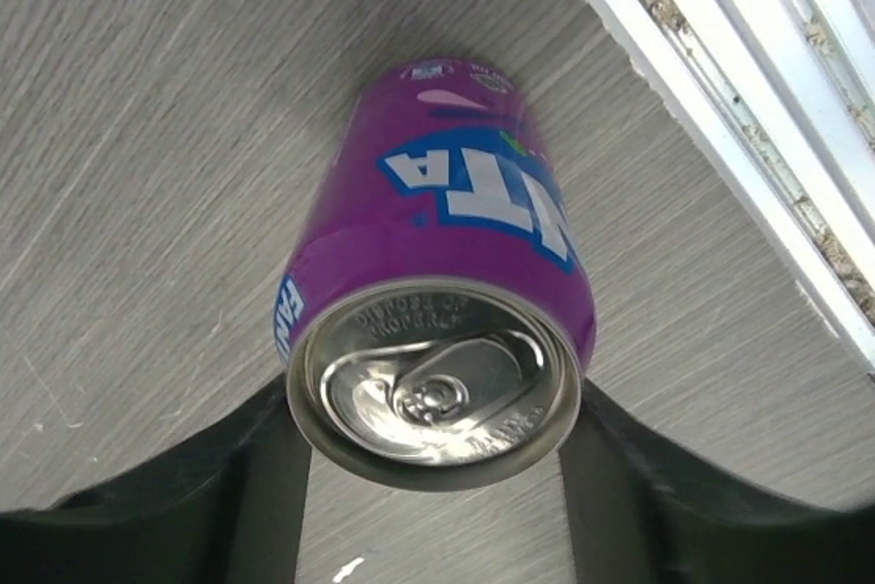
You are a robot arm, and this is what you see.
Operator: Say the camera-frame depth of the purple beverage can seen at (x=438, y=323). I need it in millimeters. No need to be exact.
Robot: 105 mm
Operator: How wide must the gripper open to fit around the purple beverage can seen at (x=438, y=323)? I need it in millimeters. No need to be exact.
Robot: 58 mm
